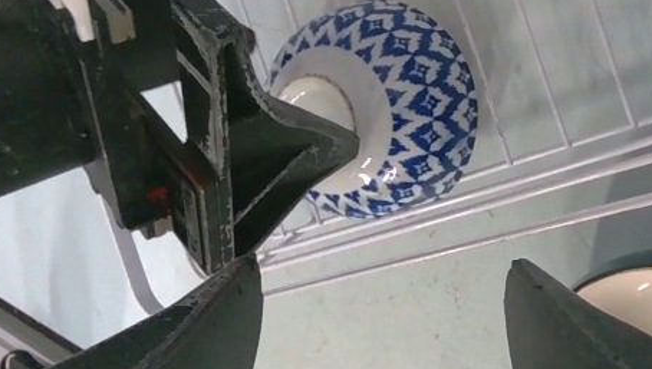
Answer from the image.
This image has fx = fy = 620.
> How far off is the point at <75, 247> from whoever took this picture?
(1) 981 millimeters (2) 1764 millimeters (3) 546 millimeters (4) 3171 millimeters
(3)
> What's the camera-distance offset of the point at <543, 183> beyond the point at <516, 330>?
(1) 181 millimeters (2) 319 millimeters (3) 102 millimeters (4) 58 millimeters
(1)
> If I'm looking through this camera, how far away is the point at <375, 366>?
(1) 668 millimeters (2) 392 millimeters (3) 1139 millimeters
(2)
